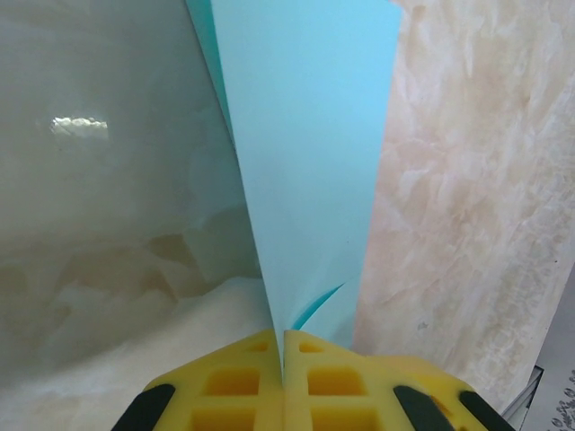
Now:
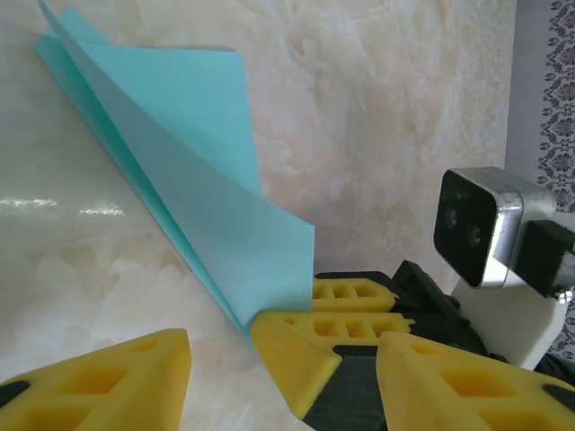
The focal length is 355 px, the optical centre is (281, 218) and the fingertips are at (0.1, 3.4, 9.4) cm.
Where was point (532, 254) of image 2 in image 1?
out of view
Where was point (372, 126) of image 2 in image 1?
[474, 97]
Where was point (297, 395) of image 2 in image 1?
out of view
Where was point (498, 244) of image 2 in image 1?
out of view
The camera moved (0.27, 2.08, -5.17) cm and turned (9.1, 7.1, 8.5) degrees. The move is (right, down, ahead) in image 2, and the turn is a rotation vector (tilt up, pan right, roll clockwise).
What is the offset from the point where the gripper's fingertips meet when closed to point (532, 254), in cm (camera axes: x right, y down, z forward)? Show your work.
Same point in image 1: out of view, so can't triangulate
Depth by eye ~ 11.8 cm
Right of the camera ~ 8.5 cm
Down from the camera ~ 1.2 cm
From the fingertips = (right, down, depth) - fingertips = (8.5, 1.2, 11.8) - (0.1, 3.4, 9.4) = (8.4, -2.2, 2.4) cm
If I closed now, would that point be between the fingertips? no
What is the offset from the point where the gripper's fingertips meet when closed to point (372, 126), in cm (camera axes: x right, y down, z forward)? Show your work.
Same point in image 1: (474, 97)
Lens distortion: small
With the camera's turn undone = (474, 97) rotated by (-9.1, -7.1, -8.5) degrees = (400, 140)
Parallax in x = 400 - 372 = 28 px
Pixels from centre = 400 - 281 = 119 px
Depth = (focal length * move right - pixels from centre * move ahead) / parallax = (355 * 0.27 - 119 * (-5.17)) / 28 = (95.85 - (-615.23)) / 28 = 711.08 / 28 = 25.4 cm
Right of the camera = (x - centre x) * depth / focal length = (372 - 281) * 25.4 / 355 = 6.5 cm
Down from the camera = (y - centre y) * depth / focal length = (126 - 218) * 25.4 / 355 = -6.6 cm
From the fingertips = (right, down, depth) - fingertips = (6.5, -6.6, 25.4) - (0.1, 3.4, 9.4) = (6.4, -10.0, 16.0) cm
If I closed now, would that point be between the fingertips? no
